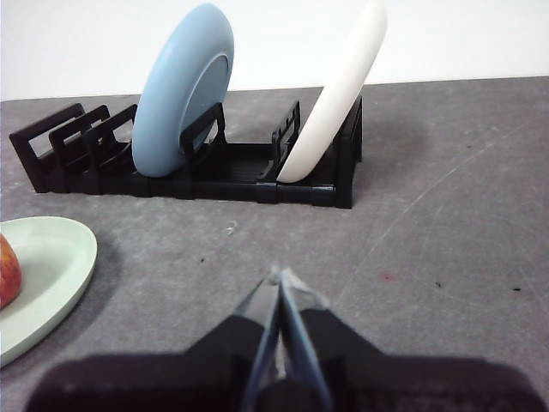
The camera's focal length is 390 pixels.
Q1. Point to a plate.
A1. x=47, y=275

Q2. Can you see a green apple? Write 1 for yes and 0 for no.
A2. 0

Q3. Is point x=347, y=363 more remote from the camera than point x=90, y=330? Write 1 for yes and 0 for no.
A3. 0

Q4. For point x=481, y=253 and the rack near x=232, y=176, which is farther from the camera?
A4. the rack near x=232, y=176

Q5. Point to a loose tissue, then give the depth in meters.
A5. I don't see any loose tissue in this image.

